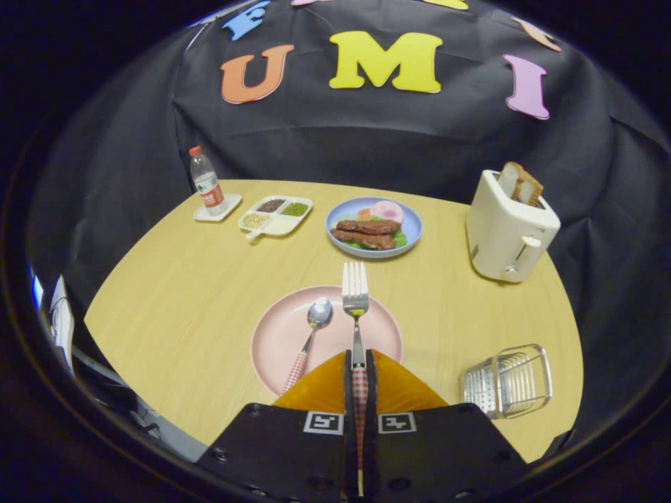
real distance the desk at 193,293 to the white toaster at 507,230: 55.9 centimeters
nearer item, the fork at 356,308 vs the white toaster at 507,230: The fork
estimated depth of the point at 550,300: 28.6 centimeters
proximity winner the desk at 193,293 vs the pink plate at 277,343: The pink plate
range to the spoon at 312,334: 28.7 centimeters
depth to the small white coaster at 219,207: 53.3 centimeters
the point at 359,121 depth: 56.9 centimeters
